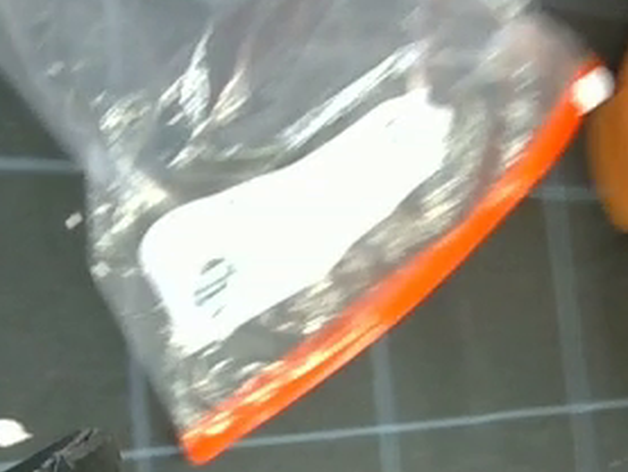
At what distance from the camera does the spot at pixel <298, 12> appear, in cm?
About 37.3 centimeters from the camera.

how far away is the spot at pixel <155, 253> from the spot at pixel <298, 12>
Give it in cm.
Around 11.4 centimeters.

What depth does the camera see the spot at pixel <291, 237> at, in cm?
The spot at pixel <291, 237> sits about 35.2 centimeters away.

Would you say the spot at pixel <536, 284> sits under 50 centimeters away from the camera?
yes

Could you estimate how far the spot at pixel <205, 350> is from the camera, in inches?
It's about 13.2 inches away.

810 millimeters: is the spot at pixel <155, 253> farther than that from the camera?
no

